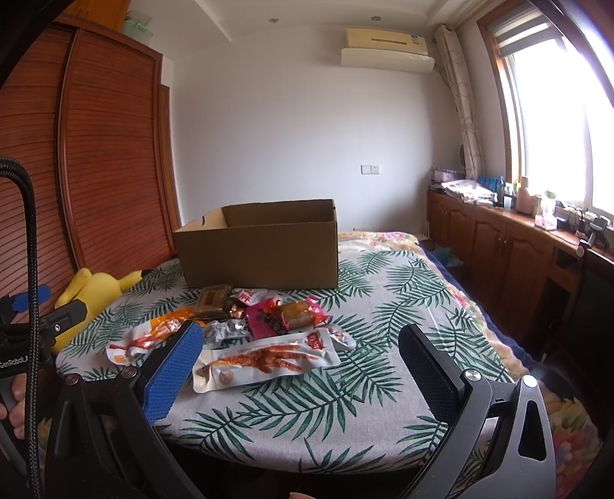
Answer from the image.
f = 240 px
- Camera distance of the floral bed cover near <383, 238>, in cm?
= 139
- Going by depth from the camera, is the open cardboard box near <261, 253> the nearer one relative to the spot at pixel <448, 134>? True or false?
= true
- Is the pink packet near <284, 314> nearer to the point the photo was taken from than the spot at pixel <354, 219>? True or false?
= true
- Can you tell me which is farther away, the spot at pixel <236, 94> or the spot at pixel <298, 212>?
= spot at pixel <236, 94>
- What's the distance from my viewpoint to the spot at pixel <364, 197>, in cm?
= 212
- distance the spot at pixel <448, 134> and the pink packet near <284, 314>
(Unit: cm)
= 244
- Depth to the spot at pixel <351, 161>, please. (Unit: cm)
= 200
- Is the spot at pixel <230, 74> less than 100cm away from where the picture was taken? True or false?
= false
